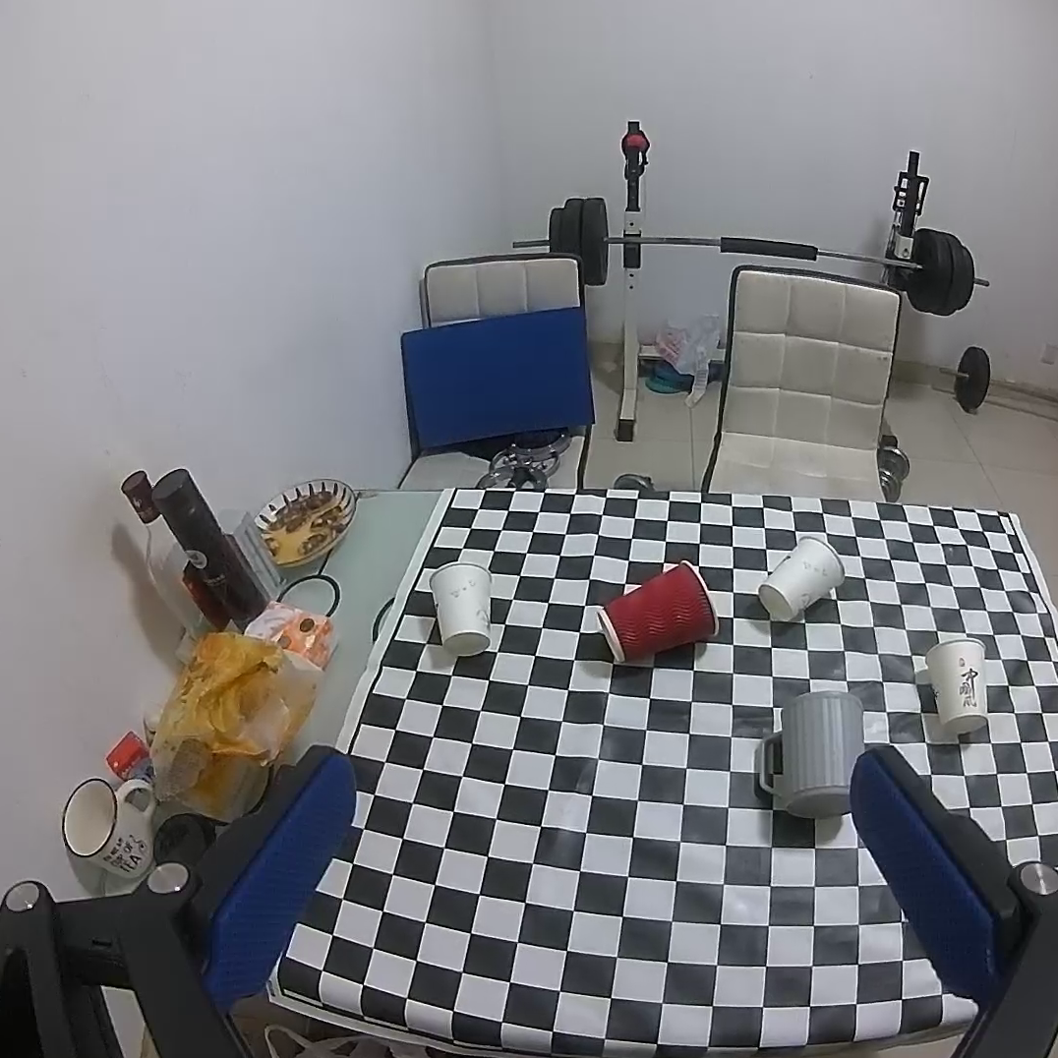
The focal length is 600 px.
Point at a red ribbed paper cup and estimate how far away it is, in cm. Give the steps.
Location: (669, 613)
Edges: (606, 638), (708, 595)
Span in the image = sqrt((708 - 606)^2 + (638 - 595)^2) = 111 px
Real span: about 11.5 cm
Distance from the camera = focal length * real span / span in the image = 600 * 11.5 / 111 = 62.2 cm
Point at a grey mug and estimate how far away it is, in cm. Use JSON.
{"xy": [804, 764], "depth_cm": 50.0}
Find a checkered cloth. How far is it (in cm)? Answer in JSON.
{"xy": [564, 866], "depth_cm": 50.6}
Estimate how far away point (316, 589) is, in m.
0.751
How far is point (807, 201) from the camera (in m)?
1.918
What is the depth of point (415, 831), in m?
0.529
